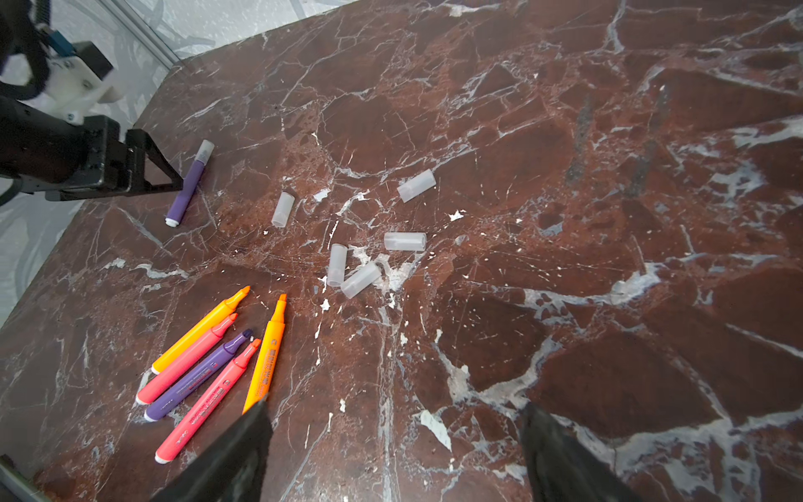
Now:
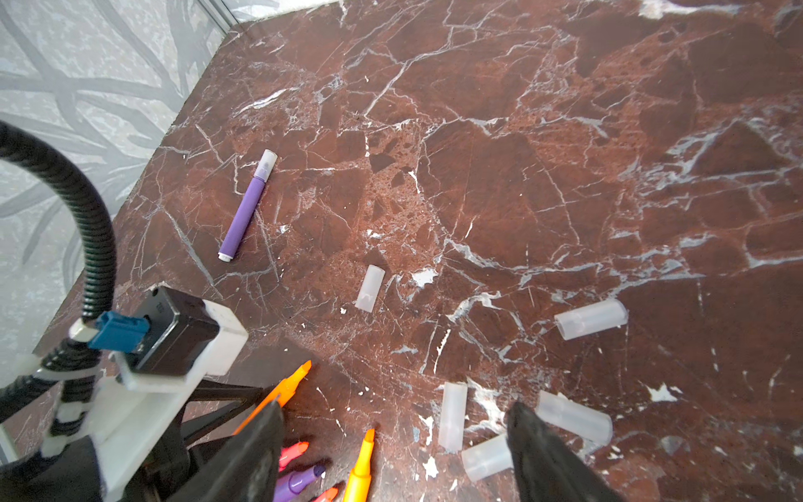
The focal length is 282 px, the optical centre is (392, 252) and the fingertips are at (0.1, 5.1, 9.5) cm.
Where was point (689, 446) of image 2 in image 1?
[468, 237]
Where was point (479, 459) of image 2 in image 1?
[351, 280]
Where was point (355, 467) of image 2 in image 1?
[272, 318]
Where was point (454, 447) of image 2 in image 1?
[337, 282]
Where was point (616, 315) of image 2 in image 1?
[429, 179]
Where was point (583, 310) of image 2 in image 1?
[411, 182]
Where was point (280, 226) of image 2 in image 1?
[217, 191]
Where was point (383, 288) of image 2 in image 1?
[293, 209]
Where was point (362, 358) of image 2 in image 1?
[279, 257]
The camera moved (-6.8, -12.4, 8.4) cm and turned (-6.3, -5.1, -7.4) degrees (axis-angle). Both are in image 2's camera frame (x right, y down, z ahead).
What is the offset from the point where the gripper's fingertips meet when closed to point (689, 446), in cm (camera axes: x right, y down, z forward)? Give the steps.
Same point in image 1: (468, 237)
Lens distortion: small
Without the rotation = (468, 237) rotated by (6.3, 5.1, 7.4) degrees = (500, 217)
Shift in y = 217 − 446 = -229 px
Pixels from centre = 217 − 252 = -35 px
Depth = (focal length × move down − pixels from centre × move ahead) / shift = (282 × (-12.4) − (-35) × 8.4) / (-229) = (-3496.8 − (-294)) / (-229) = -3202.8 / (-229) = 14.0 cm
Right of the camera ≈ 14.8 cm
Down from the camera ≈ 9.0 cm
From the fingertips = (right, down, depth) − fingertips = (14.8, 9.0, 14.0) − (0.1, 5.1, 9.5) = (14.7, 3.9, 4.5) cm
Between the fingers? no
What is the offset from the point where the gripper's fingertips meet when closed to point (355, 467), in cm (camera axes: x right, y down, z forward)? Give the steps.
Same point in image 1: (272, 318)
Lens distortion: small
Without the rotation = (272, 318) rotated by (6.3, 5.1, 7.4) degrees = (297, 271)
Shift in y = 271 − 467 = -196 px
Pixels from centre = 271 − 252 = 19 px
Depth = (focal length × move down − pixels from centre × move ahead) / shift = (282 × (-12.4) − 19 × 8.4) / (-196) = (-3496.8 − 159.6) / (-196) = -3656.4 / (-196) = 18.7 cm
Right of the camera ≈ -2.5 cm
Down from the camera ≈ 13.3 cm
From the fingertips = (right, down, depth) − fingertips = (-2.5, 13.3, 18.7) − (0.1, 5.1, 9.5) = (-2.6, 8.2, 9.2) cm
Between the fingers? no
